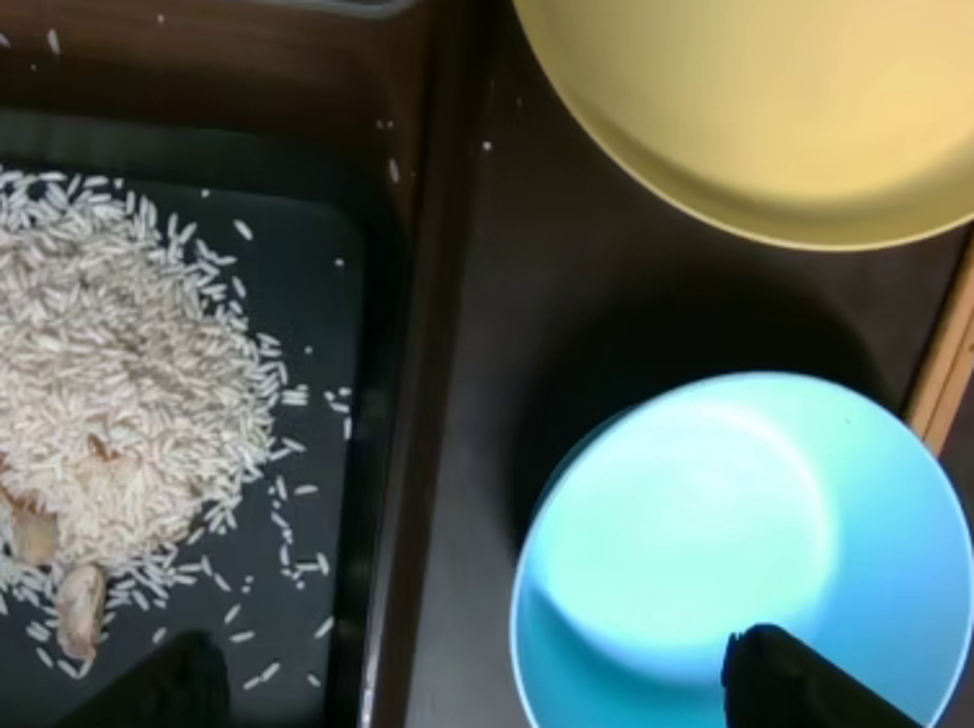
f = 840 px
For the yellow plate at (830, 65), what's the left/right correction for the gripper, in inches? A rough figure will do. The lateral shift required before the jaws line up with the yellow plate at (830, 65) is 4 in right.
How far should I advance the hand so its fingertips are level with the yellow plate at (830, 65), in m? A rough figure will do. The remaining forward travel before the fingers are even with the yellow plate at (830, 65) is 0.18 m.
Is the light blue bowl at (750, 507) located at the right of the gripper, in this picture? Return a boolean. True
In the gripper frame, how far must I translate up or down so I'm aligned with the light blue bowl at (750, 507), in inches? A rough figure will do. The TCP, moving up or down in the gripper frame to center on the light blue bowl at (750, 507), needs to go 3 in down.
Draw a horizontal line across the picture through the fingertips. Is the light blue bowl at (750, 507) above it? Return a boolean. True.
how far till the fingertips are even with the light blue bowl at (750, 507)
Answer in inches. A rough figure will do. The light blue bowl at (750, 507) lies ahead of the gripper tips, along the gripper axis, by 5 in.
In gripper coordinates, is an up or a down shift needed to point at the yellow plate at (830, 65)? In the gripper frame, pointing straight at the yellow plate at (830, 65) requires the gripper to move up.
